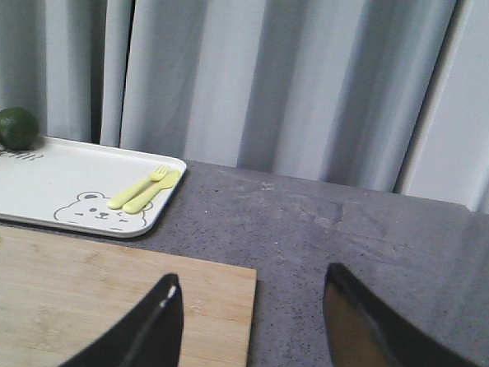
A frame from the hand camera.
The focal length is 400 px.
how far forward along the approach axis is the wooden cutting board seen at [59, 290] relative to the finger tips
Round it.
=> Roughly 9in.
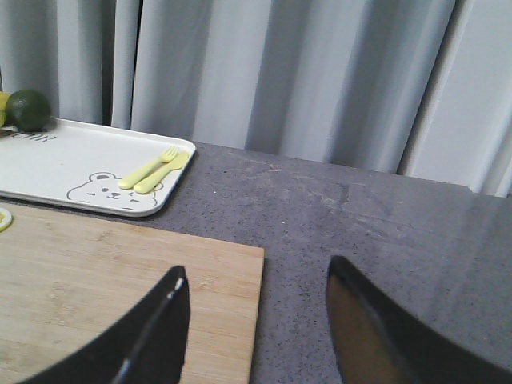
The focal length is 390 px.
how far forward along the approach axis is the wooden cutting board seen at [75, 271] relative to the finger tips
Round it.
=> Roughly 9in.
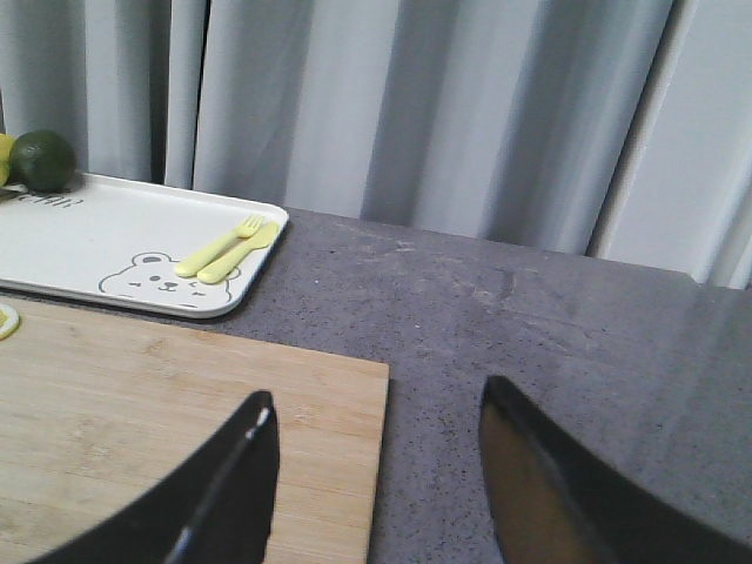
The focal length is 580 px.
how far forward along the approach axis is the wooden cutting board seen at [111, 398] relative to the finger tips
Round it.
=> Roughly 9in.
